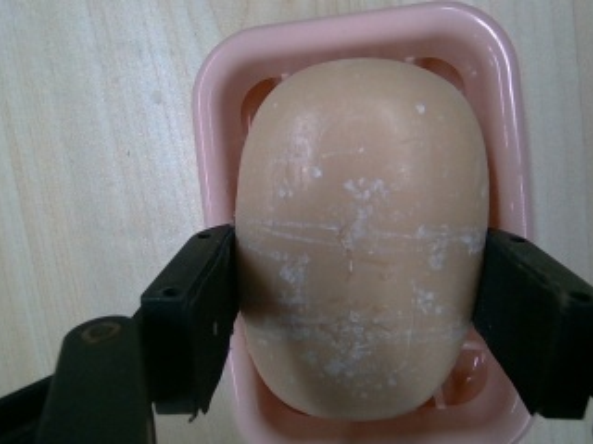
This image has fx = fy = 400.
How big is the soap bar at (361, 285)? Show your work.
Actual size ≈ 7.5 cm
Edges: (361, 60), (361, 419)
Size in the image = 419 - 60 = 359 px
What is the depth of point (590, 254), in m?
0.133
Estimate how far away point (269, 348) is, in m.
0.085
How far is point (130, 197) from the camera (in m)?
0.142
